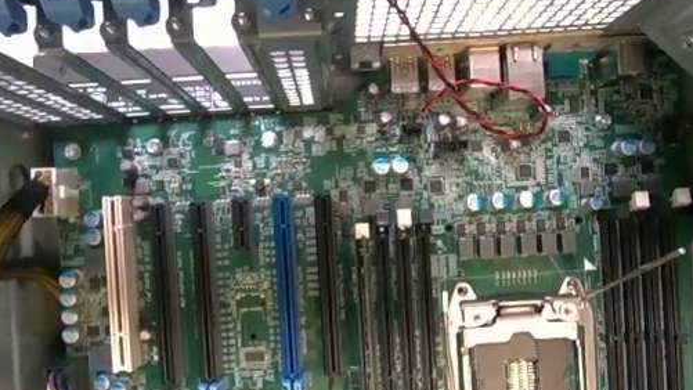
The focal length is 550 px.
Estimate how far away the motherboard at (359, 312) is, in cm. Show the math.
Actual size ≈ 31.7 cm
Edges: (64, 332), (691, 291)
Apparent size = √((691 - 64)² + (332 - 291)²) = 628 px
Depth = focal length × actual size / apparent size = 550 × 31.7 / 628 = 27.8 cm
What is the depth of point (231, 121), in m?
0.276
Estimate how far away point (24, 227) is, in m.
0.262
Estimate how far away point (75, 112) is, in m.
0.248
